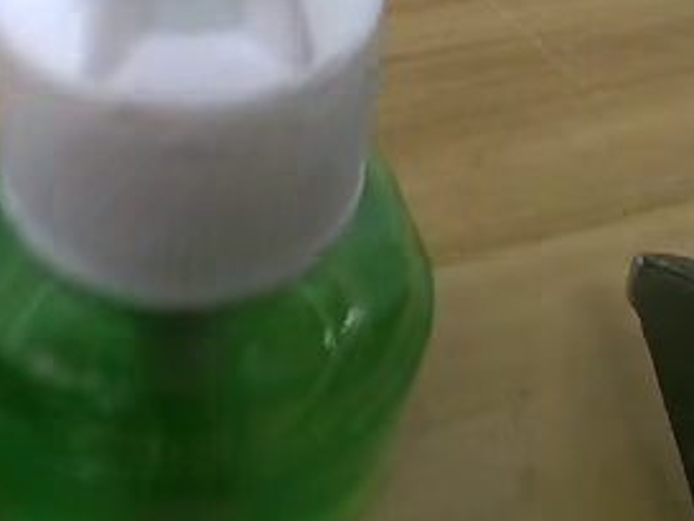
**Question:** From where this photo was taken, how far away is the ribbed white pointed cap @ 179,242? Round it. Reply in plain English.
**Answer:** The estimated depth of the ribbed white pointed cap @ 179,242 from the camera is 0.07 metres.

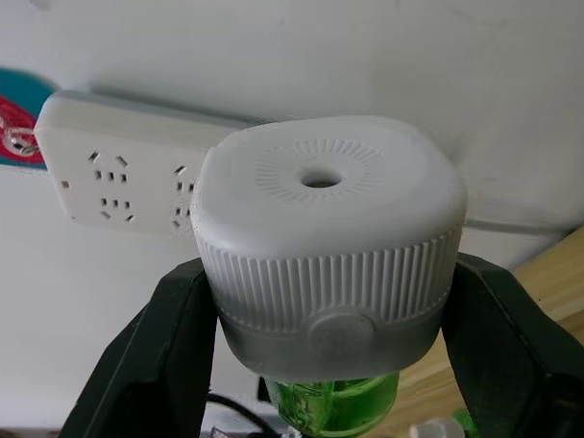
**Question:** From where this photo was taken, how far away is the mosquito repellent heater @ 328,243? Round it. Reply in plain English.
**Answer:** The estimated depth of the mosquito repellent heater @ 328,243 from the camera is 0.07 metres.

